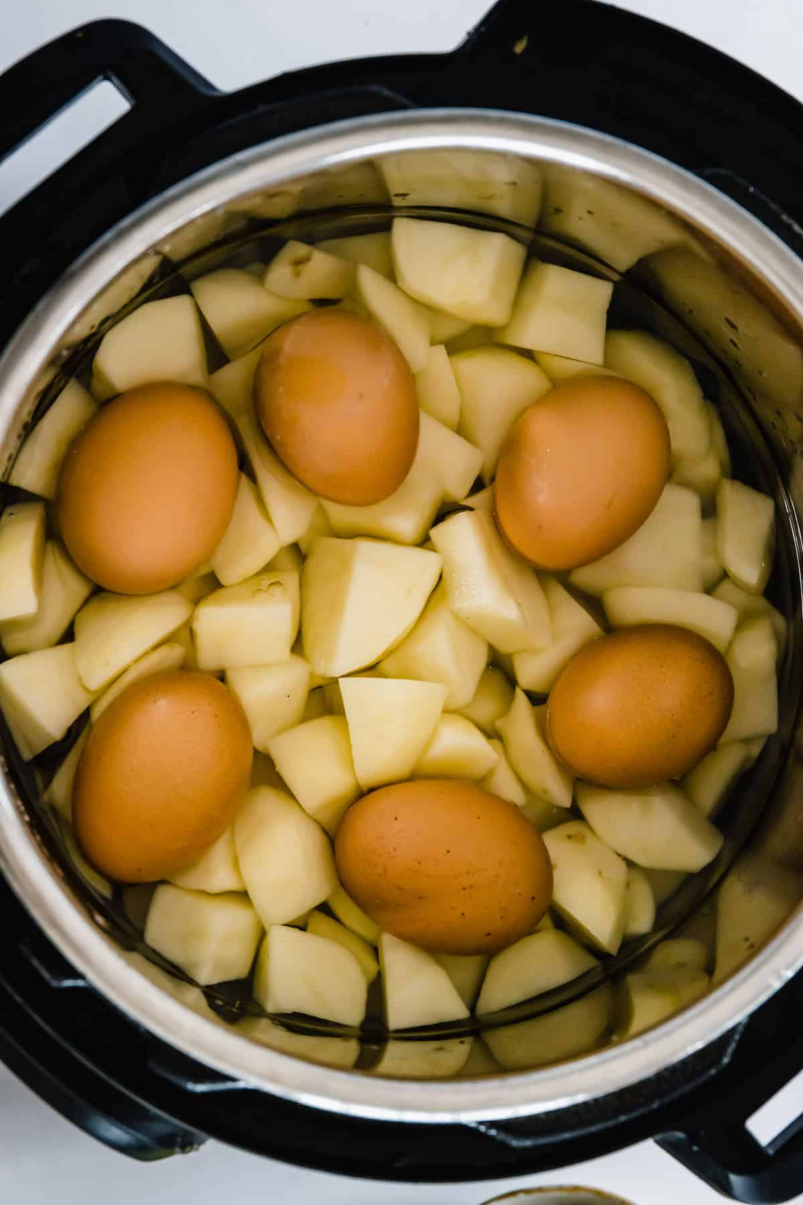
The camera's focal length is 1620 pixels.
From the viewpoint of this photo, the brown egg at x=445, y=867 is 0.404 m away.
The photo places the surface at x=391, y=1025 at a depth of 0.421 m.
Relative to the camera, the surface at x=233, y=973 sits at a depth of 0.418 m.
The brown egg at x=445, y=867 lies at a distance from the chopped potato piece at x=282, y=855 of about 0.044 m.
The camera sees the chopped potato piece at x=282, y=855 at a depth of 0.419 m.
